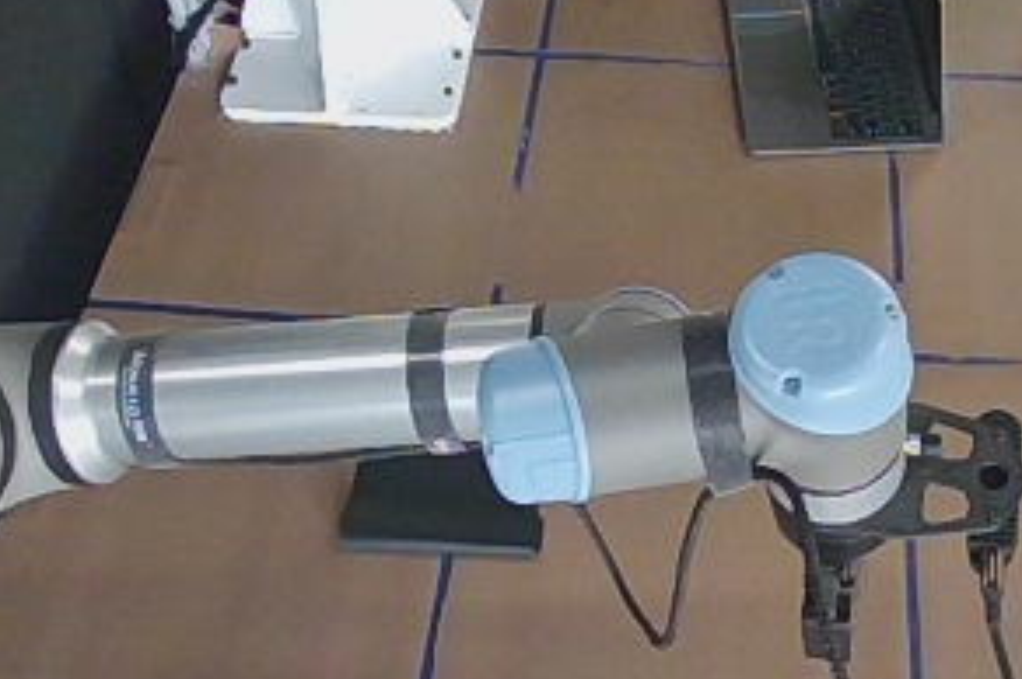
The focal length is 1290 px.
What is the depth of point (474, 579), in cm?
110.2
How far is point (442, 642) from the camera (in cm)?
107.2
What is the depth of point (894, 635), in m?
1.071
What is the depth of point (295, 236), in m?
1.325
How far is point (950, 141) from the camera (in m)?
1.399
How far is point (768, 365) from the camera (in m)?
0.537
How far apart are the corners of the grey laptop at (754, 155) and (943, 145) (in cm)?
20.5
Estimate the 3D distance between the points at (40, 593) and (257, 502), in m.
0.190
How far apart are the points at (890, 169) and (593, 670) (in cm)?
63.9
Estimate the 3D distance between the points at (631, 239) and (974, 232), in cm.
35.3
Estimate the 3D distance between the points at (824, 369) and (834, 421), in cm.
2.7
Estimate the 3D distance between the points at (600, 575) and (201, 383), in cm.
47.6
